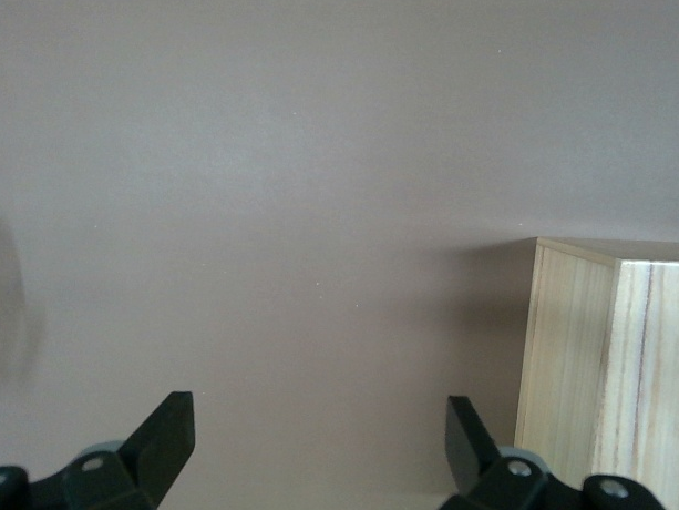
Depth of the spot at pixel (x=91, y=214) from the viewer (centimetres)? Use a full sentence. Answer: In camera coordinates, the spot at pixel (x=91, y=214) has a depth of 65.7 centimeters.
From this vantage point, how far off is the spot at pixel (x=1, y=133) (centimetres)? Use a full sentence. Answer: The camera is separated from the spot at pixel (x=1, y=133) by 65.0 centimeters.
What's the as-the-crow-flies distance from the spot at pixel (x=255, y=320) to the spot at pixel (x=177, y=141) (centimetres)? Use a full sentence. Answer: The spot at pixel (x=255, y=320) and the spot at pixel (x=177, y=141) sit about 28.9 centimeters from each other.
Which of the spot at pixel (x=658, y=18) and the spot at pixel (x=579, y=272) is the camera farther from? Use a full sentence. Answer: Checking the spot at pixel (x=658, y=18) against the spot at pixel (x=579, y=272), the farther from the camera turns out to be the spot at pixel (x=658, y=18).
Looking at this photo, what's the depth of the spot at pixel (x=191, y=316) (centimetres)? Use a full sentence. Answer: The spot at pixel (x=191, y=316) is at a depth of 66.8 centimeters.
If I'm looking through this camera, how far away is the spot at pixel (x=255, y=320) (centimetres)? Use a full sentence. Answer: The distance from the camera to the spot at pixel (x=255, y=320) is 66.0 centimeters.
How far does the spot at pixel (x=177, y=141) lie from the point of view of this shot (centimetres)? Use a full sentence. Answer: The spot at pixel (x=177, y=141) has a depth from the camera of 63.1 centimeters.
